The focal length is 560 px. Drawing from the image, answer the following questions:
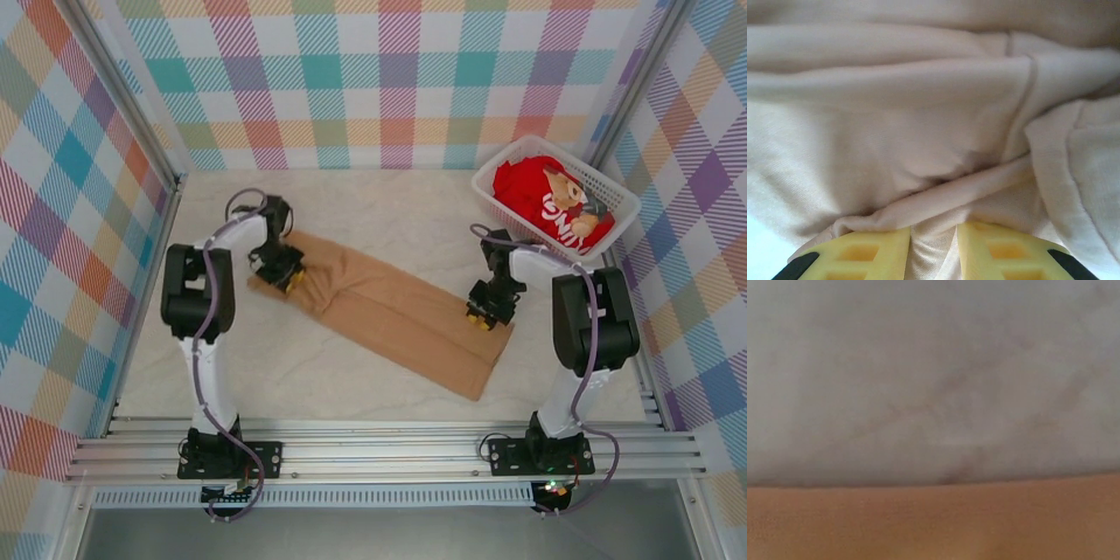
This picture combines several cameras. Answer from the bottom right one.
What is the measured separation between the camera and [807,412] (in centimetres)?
6.8

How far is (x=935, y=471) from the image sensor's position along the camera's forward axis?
0.071 m

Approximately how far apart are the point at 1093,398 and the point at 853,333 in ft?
0.092

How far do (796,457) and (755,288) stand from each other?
0.022 m

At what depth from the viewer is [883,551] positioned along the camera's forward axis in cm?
7.6

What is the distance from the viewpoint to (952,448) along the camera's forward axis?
0.069m

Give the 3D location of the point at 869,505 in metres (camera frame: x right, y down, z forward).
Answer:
(-0.009, 0.012, 0.074)

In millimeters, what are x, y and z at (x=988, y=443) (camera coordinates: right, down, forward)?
(7, 3, 68)

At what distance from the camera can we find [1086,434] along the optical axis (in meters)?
0.067

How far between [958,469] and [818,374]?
0.021 metres

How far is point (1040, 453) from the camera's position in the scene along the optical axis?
69 mm

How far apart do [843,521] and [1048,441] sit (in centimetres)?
2.9

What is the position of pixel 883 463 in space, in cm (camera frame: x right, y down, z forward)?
(-0.7, 0.6, 7.1)

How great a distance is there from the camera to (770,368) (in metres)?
0.065

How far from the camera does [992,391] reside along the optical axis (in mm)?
65

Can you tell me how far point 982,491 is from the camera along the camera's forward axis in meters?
0.072
